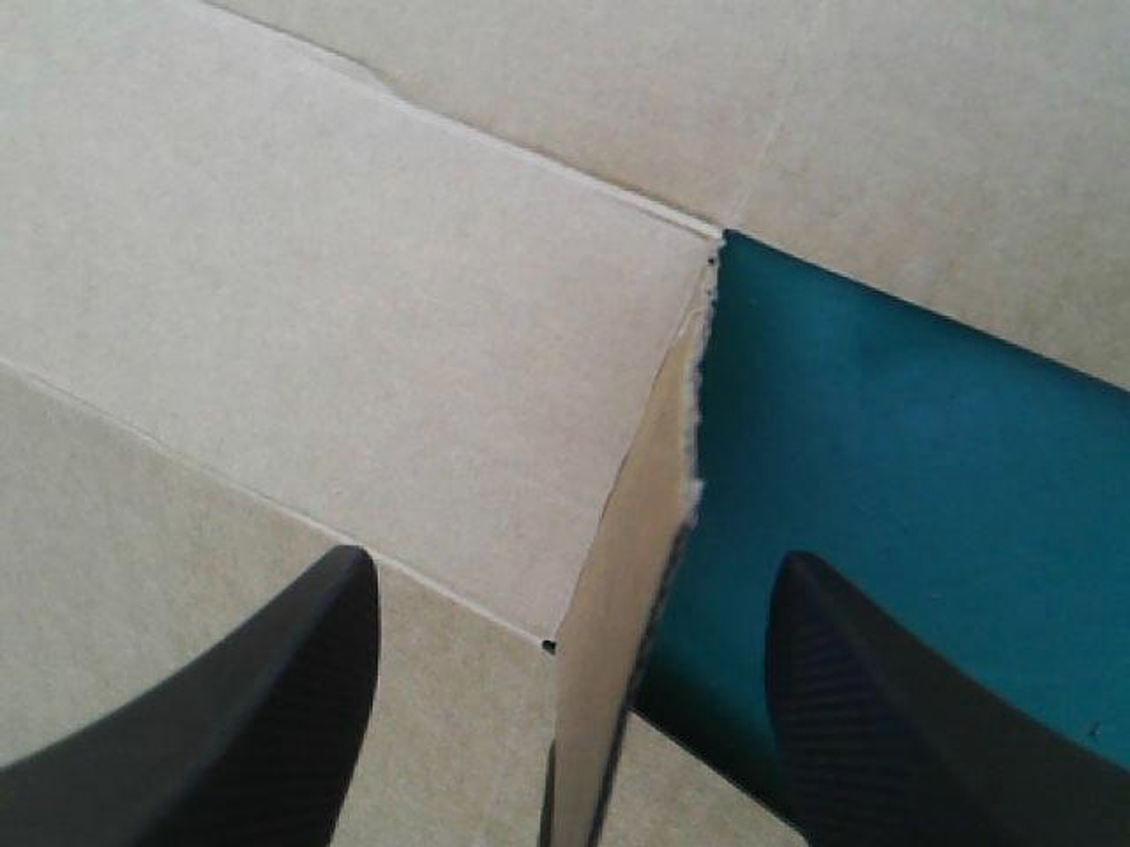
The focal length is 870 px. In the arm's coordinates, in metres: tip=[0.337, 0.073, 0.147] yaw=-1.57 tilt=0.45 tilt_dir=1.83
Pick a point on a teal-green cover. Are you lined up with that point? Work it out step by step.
Teal-green cover: at (883, 406)
Where the gripper would land: (711, 406)
Offset right in the picture ≈ 0.032 m
Offset up in the picture ≈ 0.008 m
Picture right, in the arm's axes = (cos(yaw), sin(yaw)) = (cos(-1.57), sin(-1.57)) = (0.001, -1.000)
Picture up, in the arm's axes = (-sin(yaw), cos(yaw)) = (1.000, 0.001)
Move = offset right * picture right + offset up * picture up = 0.032 * (0.001, -1.000) + 0.008 * (1.000, 0.001) = (0.008, -0.032) m
New position = tip + move = (0.337, 0.073) + (0.008, -0.032) = (0.345, 0.041) m
Distance to move = sqrt(0.008^2 + (-0.032)^2) = 0.033 m
Lined up (within 0.02 m)? 0.033 >= 0.02, so no
